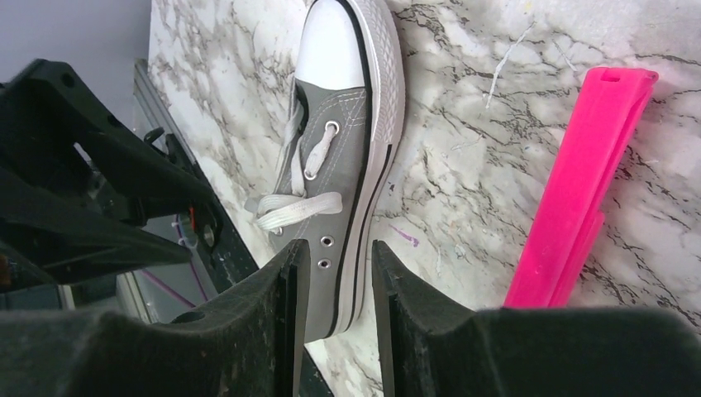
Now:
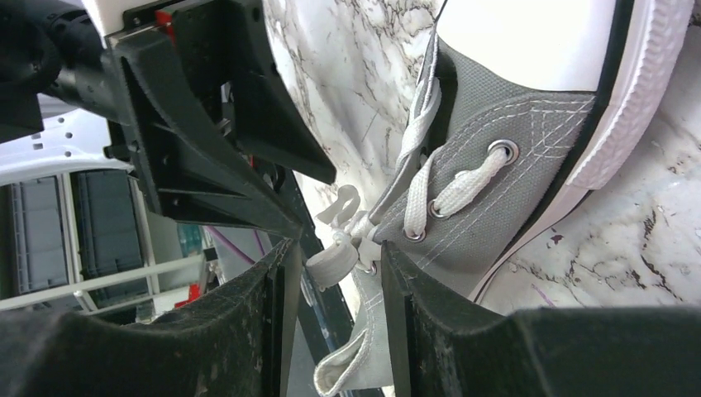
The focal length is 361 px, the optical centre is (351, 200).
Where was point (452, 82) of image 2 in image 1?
[304, 98]
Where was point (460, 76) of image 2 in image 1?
[306, 94]
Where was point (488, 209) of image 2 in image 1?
[335, 164]
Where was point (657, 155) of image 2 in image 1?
[417, 120]
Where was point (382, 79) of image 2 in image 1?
[281, 122]
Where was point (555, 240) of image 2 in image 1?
[391, 188]
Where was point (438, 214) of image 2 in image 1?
[310, 177]
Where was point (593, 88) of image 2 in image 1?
[362, 84]
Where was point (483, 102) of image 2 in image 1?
[318, 104]
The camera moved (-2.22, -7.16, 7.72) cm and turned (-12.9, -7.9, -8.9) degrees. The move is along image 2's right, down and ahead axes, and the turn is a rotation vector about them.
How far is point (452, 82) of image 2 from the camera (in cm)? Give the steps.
In image 1: (304, 98)
Lens distortion: small
With the camera's turn undone = (304, 98) rotated by (12.9, 7.9, 8.9) degrees = (376, 1)
Parallax in y = 1 - 82 = -81 px
Pixels from centre = 1 - 200 = -199 px
Depth = (focal length * move down - pixels from centre * move ahead) / parallax = (361 * (-7.16) - (-199) * 7.72) / (-81) = (-2584.76 - (-1536.28)) / (-81) = -1048.48 / (-81) = 12.9 cm
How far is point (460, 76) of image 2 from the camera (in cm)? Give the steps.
In image 1: (306, 94)
Lens distortion: small
With the camera's turn undone = (306, 94) rotated by (12.9, 7.9, 8.9) degrees = (379, -4)
Parallax in x = 379 - 460 = -81 px
Pixels from centre = 379 - 351 = 28 px
Depth = (focal length * move right - pixels from centre * move ahead) / parallax = (361 * (-2.22) - 28 * 7.72) / (-81) = (-801.42 - 216.16) / (-81) = -1017.58 / (-81) = 12.6 cm
